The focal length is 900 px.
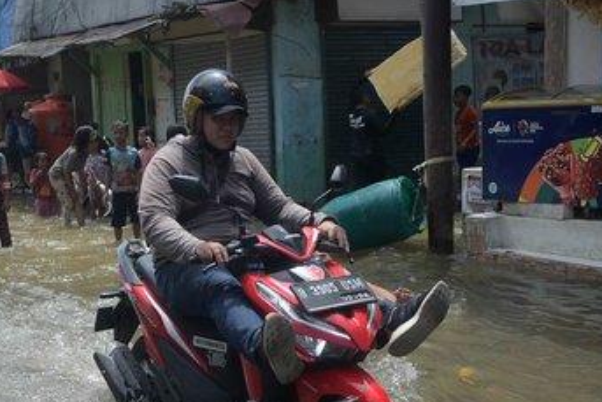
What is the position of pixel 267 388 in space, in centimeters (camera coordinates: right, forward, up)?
(-15, 403, -85)

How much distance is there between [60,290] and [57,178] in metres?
4.95

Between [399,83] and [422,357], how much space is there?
581cm

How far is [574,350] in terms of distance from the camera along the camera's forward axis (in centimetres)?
599

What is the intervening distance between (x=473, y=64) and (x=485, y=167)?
19.1ft

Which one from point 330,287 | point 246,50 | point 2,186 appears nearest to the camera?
point 330,287

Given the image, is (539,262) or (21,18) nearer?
(539,262)

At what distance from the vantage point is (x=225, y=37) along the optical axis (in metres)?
14.3

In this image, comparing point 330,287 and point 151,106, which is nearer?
point 330,287

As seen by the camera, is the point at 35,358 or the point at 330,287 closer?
the point at 330,287

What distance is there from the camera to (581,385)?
17.3ft

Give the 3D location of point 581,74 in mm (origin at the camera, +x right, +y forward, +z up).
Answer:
(2714, 9050, 1218)

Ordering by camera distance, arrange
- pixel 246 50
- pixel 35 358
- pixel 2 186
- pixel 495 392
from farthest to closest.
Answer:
pixel 246 50 → pixel 2 186 → pixel 35 358 → pixel 495 392

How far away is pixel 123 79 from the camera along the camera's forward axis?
18687 mm

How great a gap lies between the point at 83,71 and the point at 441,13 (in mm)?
13066

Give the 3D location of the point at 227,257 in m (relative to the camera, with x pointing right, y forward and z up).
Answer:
(-0.33, 3.95, -0.25)

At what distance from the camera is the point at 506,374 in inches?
220

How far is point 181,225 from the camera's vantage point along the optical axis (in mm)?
4495

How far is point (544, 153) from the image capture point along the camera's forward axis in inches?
330

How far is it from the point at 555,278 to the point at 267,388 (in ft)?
15.4

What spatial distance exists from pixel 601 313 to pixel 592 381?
1621 millimetres

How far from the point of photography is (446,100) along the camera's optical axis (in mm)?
9257

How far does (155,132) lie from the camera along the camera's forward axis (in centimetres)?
1770
